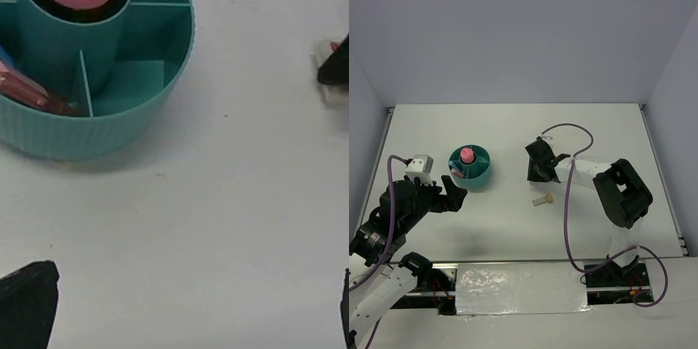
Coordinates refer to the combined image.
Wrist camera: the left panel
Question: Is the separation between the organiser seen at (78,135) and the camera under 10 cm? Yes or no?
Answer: no

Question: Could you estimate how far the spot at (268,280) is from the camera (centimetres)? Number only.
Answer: 39.2

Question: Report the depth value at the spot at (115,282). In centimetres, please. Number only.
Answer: 36.3

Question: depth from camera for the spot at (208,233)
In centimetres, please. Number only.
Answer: 39.2

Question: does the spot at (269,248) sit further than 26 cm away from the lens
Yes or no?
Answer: yes

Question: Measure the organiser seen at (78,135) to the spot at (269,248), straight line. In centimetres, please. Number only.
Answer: 17.6

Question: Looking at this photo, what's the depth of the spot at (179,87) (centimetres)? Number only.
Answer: 42.6

